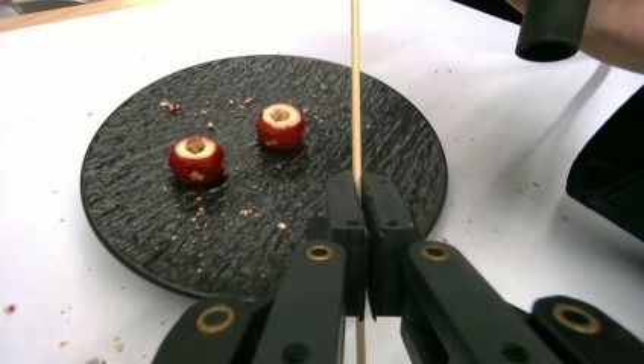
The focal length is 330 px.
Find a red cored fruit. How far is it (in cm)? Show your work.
Location: (195, 161)
Edges: (169, 160), (224, 160)
Size in pixels = 224 - 169 = 55 px
Real size ≈ 2.9 cm
Depth = focal length * real size / size in pixels = 330 * 2.9 / 55 = 17.4 cm
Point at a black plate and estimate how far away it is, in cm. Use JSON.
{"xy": [195, 237], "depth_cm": 15.9}
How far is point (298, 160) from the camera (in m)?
0.211
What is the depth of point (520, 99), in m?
0.300
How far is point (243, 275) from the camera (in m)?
0.144
